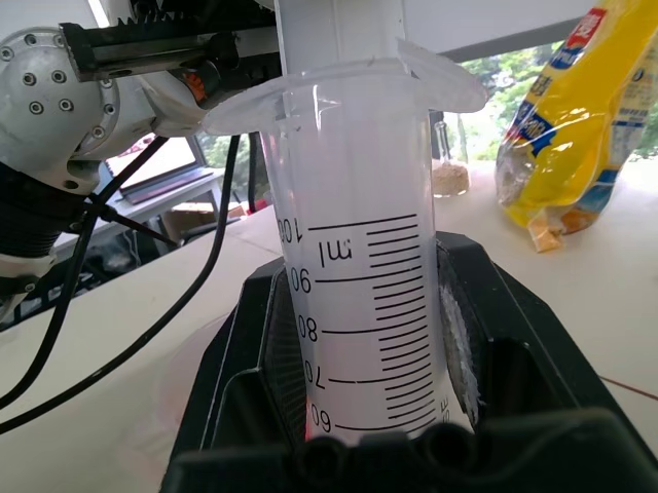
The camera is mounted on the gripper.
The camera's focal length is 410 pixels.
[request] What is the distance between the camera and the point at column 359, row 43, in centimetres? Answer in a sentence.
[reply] Along the camera's viewing axis, the point at column 359, row 43 is 7.7 centimetres out.
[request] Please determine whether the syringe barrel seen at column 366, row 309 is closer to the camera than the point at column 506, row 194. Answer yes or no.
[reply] yes
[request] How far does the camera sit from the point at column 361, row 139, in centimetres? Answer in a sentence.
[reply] The point at column 361, row 139 has a depth from the camera of 7.5 centimetres.
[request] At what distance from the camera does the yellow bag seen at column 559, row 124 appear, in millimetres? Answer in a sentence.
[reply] Seen from the camera, the yellow bag seen at column 559, row 124 lies at a depth of 334 millimetres.
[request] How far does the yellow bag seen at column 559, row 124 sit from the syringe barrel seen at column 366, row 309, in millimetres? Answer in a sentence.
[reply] The 3D distance between the syringe barrel seen at column 366, row 309 and the yellow bag seen at column 559, row 124 comes to 338 millimetres.
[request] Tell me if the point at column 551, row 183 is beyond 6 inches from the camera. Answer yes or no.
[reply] yes
